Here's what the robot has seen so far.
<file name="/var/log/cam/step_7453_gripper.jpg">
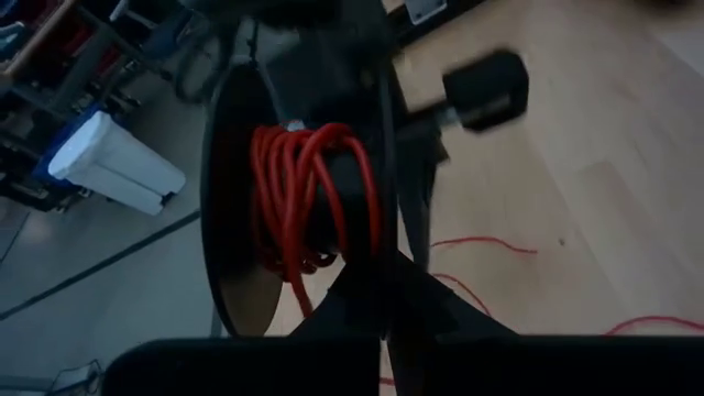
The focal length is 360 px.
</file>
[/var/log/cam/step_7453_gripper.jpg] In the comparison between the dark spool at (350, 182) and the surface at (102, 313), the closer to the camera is the dark spool at (350, 182).
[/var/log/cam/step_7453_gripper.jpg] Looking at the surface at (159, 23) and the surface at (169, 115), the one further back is the surface at (169, 115).
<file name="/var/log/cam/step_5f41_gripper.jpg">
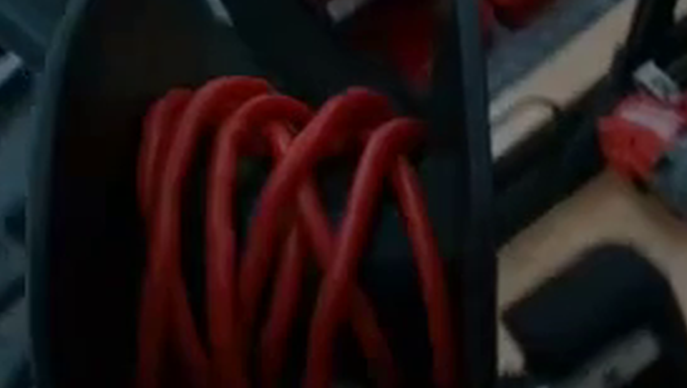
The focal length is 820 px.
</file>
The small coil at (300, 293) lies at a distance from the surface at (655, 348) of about 0.13 meters.
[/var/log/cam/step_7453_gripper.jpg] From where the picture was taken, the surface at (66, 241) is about 3.09 meters away.
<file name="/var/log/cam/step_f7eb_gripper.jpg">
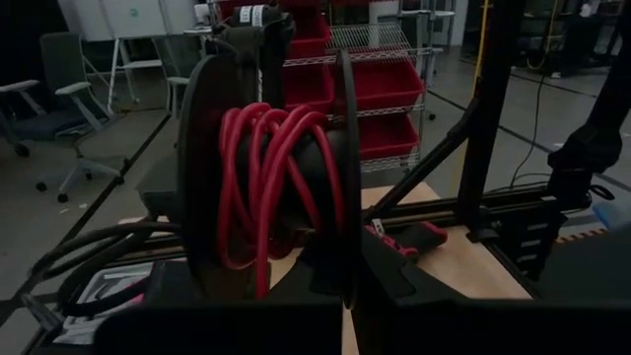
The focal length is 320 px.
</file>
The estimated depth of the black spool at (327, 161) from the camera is 0.10 meters.
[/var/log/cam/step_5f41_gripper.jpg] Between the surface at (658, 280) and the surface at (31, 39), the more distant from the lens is the surface at (31, 39).
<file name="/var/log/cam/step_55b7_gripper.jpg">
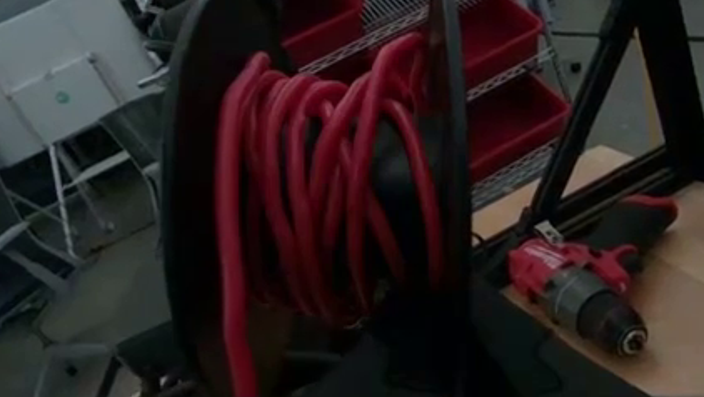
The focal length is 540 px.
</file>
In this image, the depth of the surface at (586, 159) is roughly 0.73 meters.
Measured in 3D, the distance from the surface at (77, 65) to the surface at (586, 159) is 4.72 meters.
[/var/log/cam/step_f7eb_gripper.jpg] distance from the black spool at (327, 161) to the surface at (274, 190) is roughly 0.02 meters
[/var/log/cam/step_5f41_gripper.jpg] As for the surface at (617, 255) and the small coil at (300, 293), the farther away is the surface at (617, 255).
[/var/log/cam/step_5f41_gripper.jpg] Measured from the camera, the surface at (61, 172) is 0.10 meters away.
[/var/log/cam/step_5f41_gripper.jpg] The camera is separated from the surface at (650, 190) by 0.49 meters.
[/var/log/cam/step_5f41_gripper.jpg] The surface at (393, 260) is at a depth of 0.10 meters.
